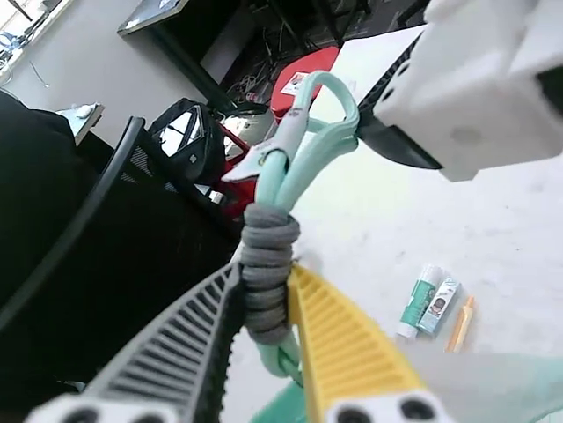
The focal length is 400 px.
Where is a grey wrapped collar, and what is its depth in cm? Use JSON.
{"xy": [266, 256], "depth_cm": 12.2}
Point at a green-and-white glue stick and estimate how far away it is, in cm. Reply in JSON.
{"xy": [419, 300], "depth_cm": 40.1}
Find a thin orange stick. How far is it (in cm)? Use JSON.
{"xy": [461, 324], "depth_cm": 38.4}
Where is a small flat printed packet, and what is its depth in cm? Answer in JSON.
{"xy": [437, 306], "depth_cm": 39.0}
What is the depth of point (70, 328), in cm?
65.4
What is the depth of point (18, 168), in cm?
66.5
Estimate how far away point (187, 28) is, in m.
2.417
